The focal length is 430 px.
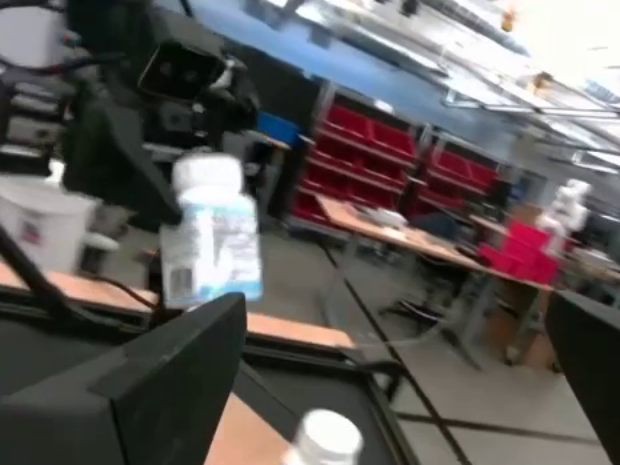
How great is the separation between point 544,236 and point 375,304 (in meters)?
1.490

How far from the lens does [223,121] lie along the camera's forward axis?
0.334 m

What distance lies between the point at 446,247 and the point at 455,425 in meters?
1.226

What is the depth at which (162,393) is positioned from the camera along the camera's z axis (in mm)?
73

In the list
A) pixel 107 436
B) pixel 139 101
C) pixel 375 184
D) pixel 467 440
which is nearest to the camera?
pixel 107 436

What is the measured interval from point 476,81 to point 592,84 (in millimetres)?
1335

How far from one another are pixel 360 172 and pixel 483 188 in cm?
162.7

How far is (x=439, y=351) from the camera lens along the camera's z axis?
3155 mm

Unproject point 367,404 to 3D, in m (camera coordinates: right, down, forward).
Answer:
(0.101, 0.297, 0.736)

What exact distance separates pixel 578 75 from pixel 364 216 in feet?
12.221

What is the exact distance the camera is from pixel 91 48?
320 mm

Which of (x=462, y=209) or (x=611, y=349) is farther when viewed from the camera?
(x=462, y=209)

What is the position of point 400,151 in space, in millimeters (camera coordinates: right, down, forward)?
(1029, -916, 4769)

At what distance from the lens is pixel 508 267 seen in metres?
2.872

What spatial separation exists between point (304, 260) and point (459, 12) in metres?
2.959

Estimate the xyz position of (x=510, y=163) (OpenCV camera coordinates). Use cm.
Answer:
(250.3, -86.8, 514.5)

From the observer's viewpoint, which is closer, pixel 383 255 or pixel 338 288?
pixel 338 288

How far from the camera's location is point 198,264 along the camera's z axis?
0.241 meters

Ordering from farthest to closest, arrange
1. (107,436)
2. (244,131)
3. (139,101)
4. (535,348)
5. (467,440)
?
(535,348) → (467,440) → (244,131) → (139,101) → (107,436)

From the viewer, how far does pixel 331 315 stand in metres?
3.105

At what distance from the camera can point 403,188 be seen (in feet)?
15.836

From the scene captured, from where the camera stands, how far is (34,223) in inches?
84.63

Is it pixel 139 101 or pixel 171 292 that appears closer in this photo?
pixel 171 292
